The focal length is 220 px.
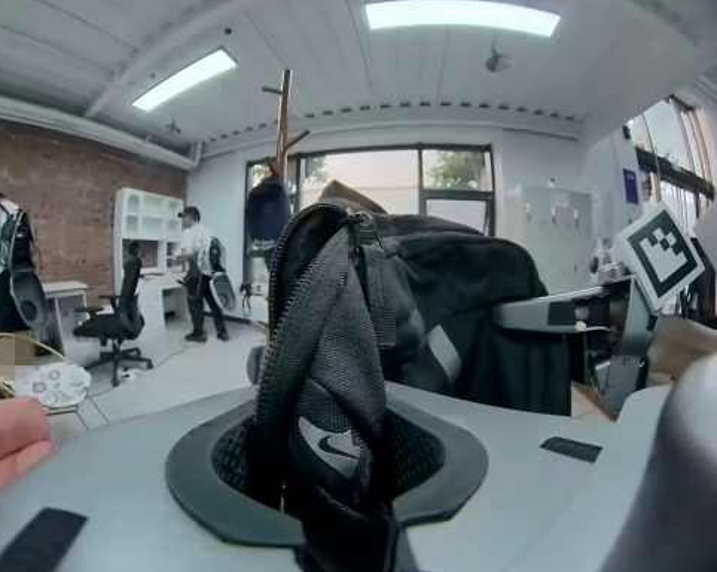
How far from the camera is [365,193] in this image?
283.2 cm

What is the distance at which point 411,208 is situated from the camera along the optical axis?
276.9 centimetres

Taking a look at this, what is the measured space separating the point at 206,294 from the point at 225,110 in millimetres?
2295

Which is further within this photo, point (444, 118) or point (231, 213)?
point (231, 213)

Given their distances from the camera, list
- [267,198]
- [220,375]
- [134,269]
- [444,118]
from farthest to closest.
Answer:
[444,118] → [220,375] → [134,269] → [267,198]

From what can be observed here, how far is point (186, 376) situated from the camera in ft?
5.000

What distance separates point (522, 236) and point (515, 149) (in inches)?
47.02

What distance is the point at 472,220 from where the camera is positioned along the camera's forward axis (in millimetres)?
2676

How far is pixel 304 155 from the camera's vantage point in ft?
9.360

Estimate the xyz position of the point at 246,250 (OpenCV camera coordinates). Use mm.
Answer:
(-1670, -530, 3065)

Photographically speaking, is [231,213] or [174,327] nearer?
[174,327]

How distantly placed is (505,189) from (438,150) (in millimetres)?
954

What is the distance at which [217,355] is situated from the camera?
1974mm

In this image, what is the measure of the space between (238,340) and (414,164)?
3.106 meters

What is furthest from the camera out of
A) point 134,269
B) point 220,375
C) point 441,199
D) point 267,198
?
point 441,199

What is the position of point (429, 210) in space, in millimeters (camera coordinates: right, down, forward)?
(901, -934, 2730)

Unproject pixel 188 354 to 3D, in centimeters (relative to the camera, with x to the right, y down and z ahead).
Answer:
(-172.9, 74.9, 188.8)

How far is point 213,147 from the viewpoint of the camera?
2623mm

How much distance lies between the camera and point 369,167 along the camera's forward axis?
2.775 metres

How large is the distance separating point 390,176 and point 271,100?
5.650 ft

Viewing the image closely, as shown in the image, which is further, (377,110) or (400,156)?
(400,156)

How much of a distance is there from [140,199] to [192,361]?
2.237 metres

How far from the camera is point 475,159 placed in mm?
2556
